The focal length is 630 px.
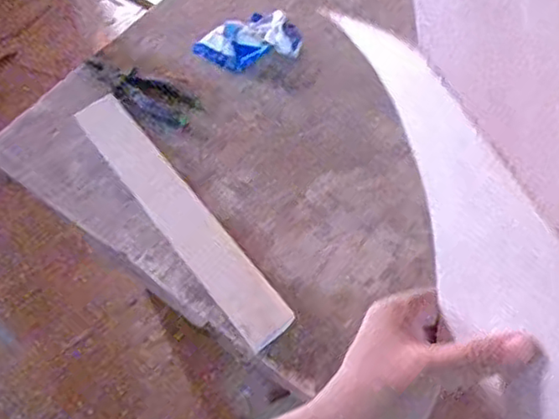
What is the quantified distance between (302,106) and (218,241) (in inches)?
8.44

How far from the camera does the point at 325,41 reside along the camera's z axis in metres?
0.852

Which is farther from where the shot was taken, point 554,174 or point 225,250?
point 225,250

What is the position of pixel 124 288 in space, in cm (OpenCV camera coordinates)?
(-16.8, 8.5, 71.6)

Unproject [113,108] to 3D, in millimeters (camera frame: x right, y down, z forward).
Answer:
(-206, -126, 798)

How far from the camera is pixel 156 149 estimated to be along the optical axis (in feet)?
2.544

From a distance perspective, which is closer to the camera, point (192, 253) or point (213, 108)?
point (192, 253)

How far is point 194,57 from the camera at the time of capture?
33.36 inches

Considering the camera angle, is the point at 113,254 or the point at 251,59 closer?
the point at 113,254

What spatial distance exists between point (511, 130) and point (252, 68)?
507 millimetres

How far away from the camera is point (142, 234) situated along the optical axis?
72.8 cm

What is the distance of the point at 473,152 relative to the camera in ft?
1.310

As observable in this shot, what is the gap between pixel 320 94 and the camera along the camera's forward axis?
81.2cm

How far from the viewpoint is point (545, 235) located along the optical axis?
358 mm

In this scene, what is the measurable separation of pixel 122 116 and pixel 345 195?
0.964 feet

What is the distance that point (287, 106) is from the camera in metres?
0.808

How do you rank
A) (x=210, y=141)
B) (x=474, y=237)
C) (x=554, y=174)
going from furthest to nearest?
(x=210, y=141)
(x=474, y=237)
(x=554, y=174)

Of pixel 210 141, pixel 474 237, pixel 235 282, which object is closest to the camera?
pixel 474 237

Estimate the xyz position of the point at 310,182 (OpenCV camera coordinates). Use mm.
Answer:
(37, -32, 751)

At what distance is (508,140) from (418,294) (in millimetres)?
124

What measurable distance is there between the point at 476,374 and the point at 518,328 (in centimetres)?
3.7

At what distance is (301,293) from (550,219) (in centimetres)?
36.6

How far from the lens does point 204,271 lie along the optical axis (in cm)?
69.3
